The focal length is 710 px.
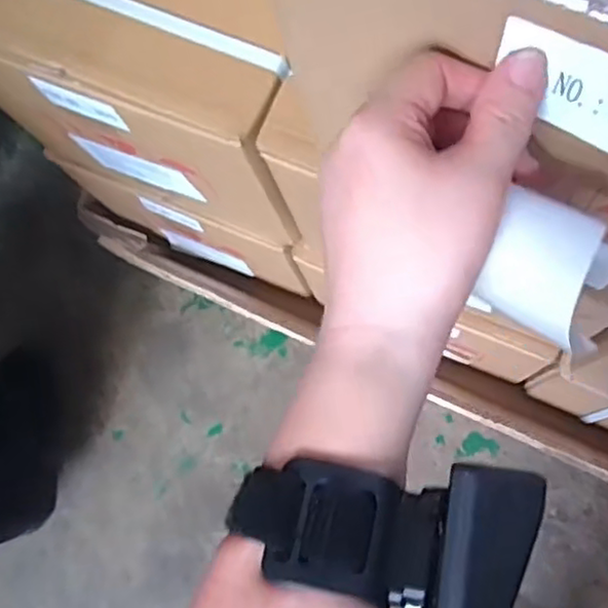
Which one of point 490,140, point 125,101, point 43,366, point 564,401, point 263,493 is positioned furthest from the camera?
point 43,366

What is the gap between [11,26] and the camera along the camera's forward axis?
54.1 cm

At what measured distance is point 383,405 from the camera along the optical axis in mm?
214

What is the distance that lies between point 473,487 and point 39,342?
99.2cm

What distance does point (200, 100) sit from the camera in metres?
0.513

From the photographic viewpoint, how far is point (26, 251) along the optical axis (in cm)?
111.1

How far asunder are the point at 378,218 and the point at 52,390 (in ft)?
3.162

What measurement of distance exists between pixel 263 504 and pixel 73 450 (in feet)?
3.124

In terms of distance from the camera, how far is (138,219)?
0.885 m

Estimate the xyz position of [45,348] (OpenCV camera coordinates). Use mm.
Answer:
(-383, 68, 1103)

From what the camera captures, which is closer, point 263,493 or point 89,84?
point 263,493

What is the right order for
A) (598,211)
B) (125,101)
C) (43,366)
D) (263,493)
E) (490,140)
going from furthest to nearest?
(43,366)
(125,101)
(598,211)
(490,140)
(263,493)

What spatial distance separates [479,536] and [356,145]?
0.133 metres

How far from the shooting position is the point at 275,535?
0.202 metres

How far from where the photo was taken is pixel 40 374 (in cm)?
109.5

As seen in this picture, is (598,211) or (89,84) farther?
(89,84)

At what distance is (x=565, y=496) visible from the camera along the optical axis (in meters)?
0.983

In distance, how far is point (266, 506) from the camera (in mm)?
207

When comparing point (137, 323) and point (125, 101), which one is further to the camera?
point (137, 323)

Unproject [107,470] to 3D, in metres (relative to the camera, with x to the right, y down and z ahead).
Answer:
(-0.287, 0.247, 1.075)

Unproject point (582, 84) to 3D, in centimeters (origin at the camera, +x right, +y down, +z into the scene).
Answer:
(9.8, -7.7, 24.3)

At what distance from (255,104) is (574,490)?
75.7cm
